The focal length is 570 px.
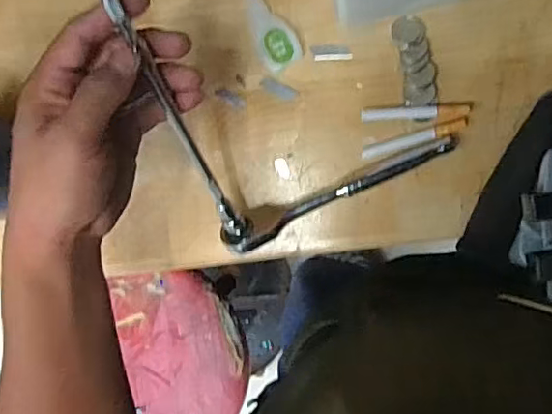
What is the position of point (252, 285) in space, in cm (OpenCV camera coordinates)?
(-5.2, 17.5, 126.0)

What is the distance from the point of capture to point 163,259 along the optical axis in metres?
0.480

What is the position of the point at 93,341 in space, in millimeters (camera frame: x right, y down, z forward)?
(-110, 81, 340)

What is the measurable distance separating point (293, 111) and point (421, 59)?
10.8 cm

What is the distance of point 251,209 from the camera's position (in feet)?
1.533

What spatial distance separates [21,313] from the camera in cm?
31.8

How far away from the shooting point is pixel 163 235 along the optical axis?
1.579 ft

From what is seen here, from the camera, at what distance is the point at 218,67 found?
46.6cm

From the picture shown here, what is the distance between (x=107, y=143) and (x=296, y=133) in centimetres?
18.9

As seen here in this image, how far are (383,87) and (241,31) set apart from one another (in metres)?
0.124

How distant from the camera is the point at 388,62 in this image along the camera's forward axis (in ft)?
1.476

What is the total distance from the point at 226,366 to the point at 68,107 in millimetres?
574

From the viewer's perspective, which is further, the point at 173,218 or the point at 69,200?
the point at 173,218

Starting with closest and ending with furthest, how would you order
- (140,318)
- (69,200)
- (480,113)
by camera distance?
(69,200), (480,113), (140,318)

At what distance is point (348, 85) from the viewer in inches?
17.90

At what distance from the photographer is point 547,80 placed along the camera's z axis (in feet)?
1.428

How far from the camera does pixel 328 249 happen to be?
475 millimetres

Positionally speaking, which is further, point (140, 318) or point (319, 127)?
point (140, 318)

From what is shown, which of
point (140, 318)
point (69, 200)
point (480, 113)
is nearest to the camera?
point (69, 200)

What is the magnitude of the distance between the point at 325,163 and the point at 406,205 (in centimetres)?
7.5

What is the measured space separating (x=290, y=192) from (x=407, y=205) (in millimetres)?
96

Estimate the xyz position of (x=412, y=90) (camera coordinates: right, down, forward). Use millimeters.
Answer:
(108, -92, 449)

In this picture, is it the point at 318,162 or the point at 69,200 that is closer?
the point at 69,200
